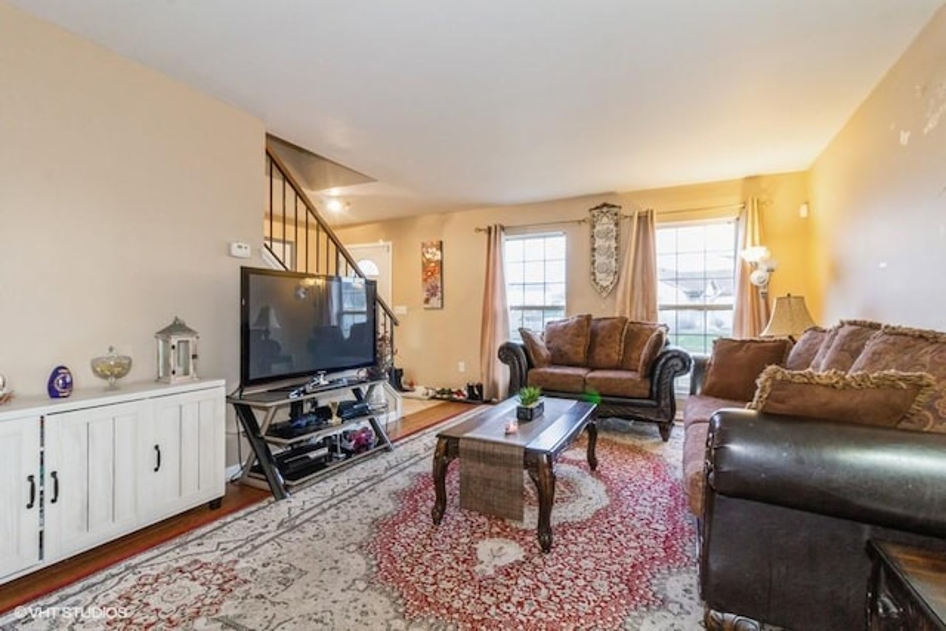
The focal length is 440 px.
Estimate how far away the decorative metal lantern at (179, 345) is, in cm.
243.9
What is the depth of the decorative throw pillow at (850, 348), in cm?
217.0
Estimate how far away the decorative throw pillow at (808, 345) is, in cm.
273.6
